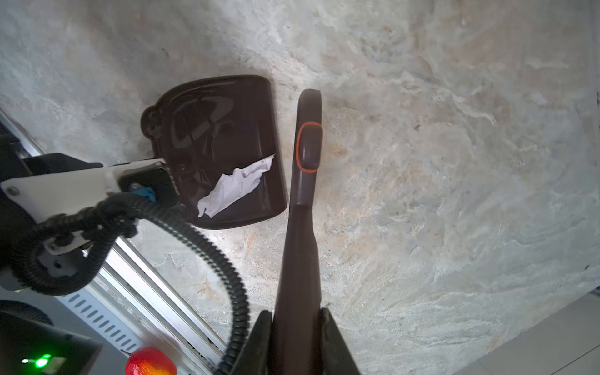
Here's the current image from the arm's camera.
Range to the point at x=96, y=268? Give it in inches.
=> 5.4 inches
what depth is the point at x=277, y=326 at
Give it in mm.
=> 80 millimetres
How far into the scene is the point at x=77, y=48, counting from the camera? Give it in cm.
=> 23.3 centimetres
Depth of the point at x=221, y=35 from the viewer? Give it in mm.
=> 247 millimetres
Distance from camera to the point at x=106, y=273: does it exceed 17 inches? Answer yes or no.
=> no
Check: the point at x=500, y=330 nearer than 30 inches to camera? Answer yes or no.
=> yes
